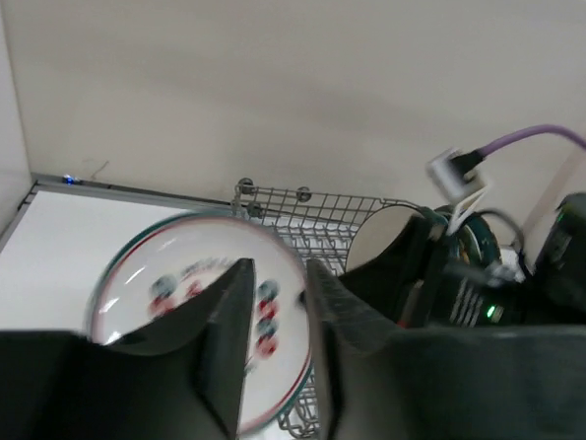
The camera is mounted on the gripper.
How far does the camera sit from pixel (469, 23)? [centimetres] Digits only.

68.4

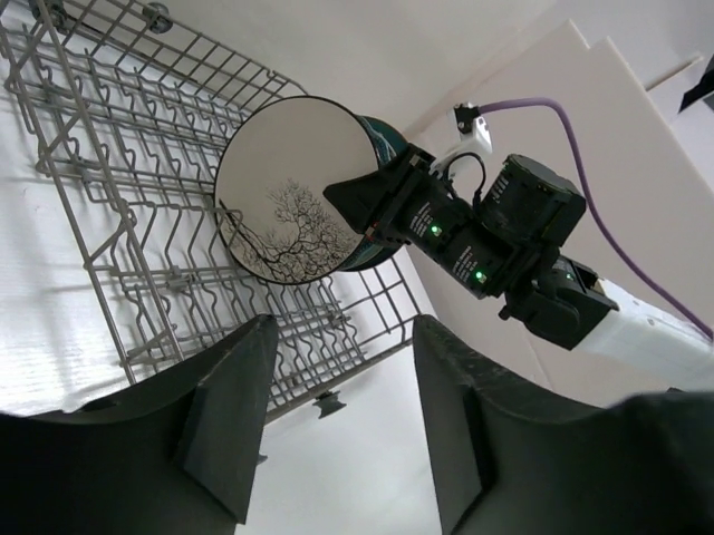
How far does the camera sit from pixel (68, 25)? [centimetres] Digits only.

43.9

